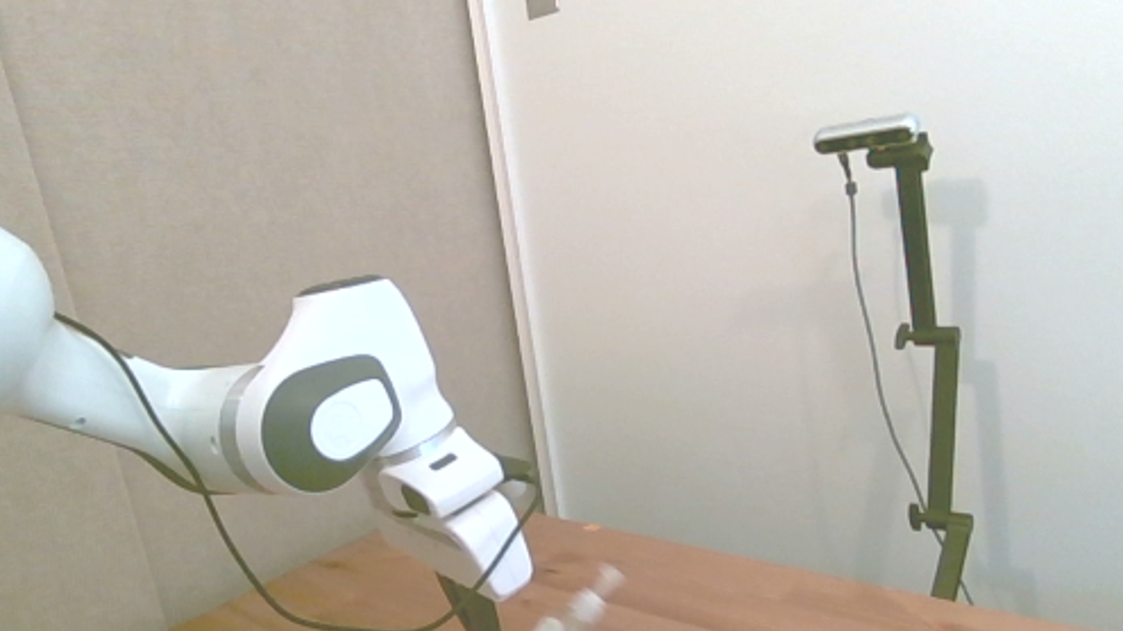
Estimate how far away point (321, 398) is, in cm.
59.4
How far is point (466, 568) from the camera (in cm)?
69.6
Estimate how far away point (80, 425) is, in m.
0.594
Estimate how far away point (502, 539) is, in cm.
67.0
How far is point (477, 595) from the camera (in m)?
0.754
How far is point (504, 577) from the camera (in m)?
0.671
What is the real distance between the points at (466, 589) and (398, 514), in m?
0.086
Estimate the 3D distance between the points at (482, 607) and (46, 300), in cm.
41.4
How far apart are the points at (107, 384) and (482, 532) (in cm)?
27.3
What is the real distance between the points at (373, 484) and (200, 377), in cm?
14.8
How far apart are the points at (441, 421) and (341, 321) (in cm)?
11.1
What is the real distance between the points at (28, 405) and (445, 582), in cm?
34.9
